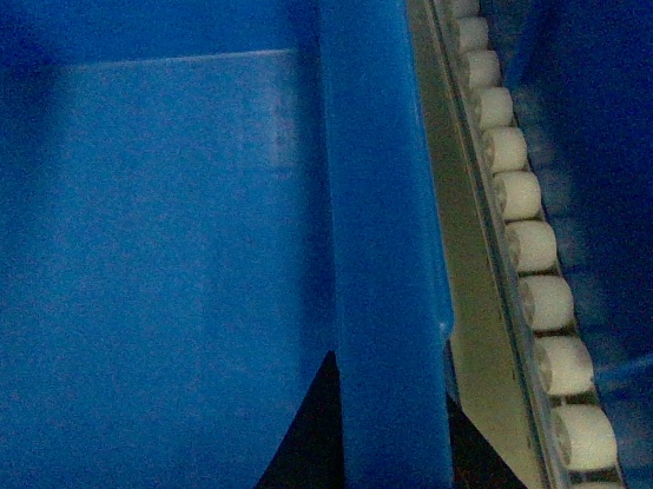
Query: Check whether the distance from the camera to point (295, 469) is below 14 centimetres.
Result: Yes.
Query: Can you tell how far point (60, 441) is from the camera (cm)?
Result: 22.1 centimetres.
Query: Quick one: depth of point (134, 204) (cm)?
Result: 26.4 centimetres.
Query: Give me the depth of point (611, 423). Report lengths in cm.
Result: 23.5 centimetres.
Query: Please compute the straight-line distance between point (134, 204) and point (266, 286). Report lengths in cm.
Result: 9.1 centimetres.
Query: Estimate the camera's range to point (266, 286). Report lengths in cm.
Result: 24.2 centimetres.
